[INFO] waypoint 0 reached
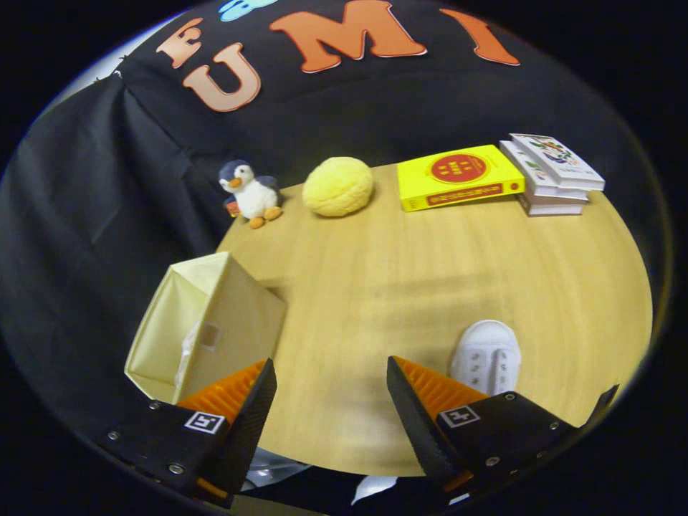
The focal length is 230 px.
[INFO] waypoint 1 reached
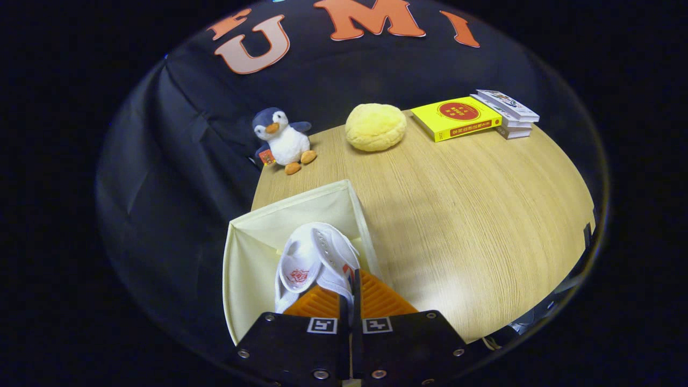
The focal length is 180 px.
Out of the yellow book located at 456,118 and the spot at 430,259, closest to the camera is the spot at 430,259.
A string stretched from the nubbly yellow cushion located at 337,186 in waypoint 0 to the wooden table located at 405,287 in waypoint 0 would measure 263 mm.
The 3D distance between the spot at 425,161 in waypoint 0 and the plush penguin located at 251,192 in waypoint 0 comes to 456 mm.
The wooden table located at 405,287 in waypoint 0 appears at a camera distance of 359 mm.
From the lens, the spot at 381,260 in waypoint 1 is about 289 mm away.
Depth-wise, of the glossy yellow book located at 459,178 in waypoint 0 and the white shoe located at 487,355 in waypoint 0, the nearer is the white shoe.
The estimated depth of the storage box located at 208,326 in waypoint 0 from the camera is 224 mm.
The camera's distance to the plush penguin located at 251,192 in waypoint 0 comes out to 580 mm.
